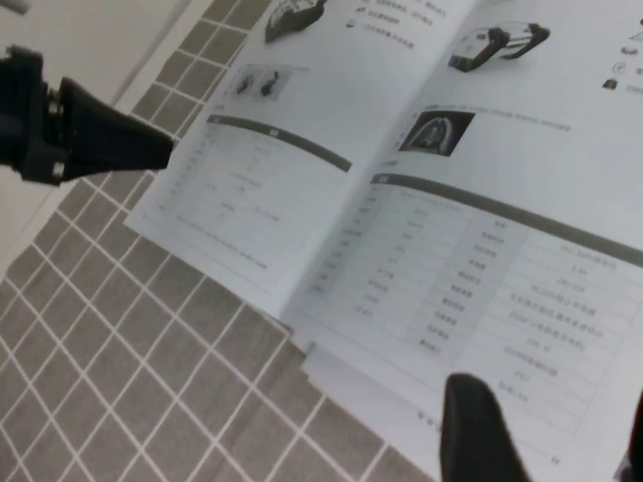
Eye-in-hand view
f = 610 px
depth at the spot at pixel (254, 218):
41.6 centimetres
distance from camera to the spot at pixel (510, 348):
29.5 centimetres
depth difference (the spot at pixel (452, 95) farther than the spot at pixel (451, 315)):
6.0 centimetres
